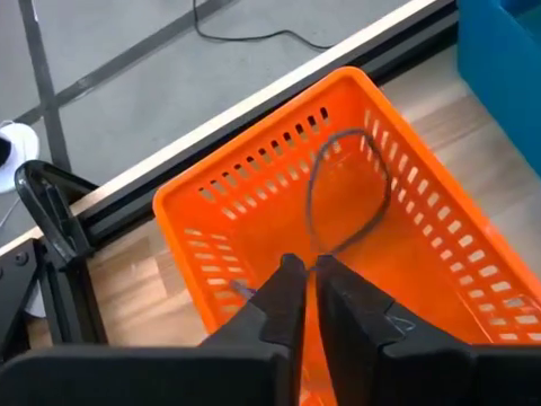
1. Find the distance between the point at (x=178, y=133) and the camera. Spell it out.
one thousand two hundred sixty-nine millimetres
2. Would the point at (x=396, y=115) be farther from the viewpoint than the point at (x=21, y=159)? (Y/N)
N
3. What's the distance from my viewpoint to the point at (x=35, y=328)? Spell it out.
two hundred twenty-eight millimetres
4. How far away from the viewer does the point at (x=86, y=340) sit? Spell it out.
two hundred five millimetres
